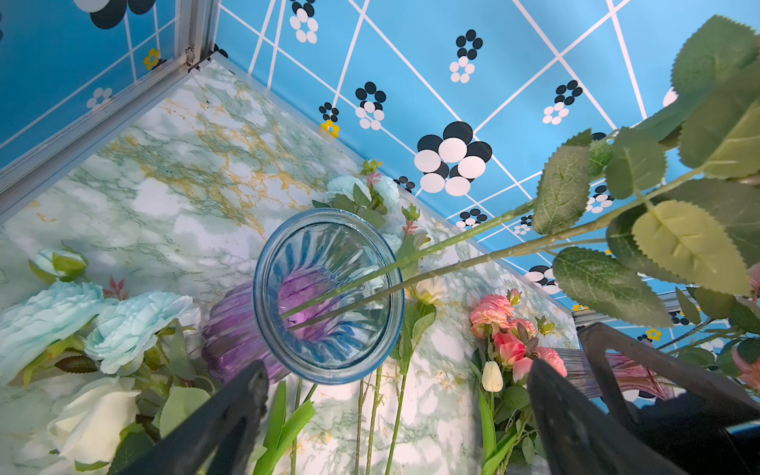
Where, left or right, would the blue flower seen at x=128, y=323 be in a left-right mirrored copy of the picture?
right
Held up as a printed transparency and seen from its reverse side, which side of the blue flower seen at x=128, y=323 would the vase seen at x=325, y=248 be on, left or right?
left
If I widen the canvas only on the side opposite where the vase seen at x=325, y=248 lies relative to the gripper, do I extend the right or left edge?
right
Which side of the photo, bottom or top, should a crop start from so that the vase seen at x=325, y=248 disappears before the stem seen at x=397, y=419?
top
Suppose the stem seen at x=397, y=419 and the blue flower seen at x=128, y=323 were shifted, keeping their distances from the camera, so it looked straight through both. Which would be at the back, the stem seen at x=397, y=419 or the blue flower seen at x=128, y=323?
the stem
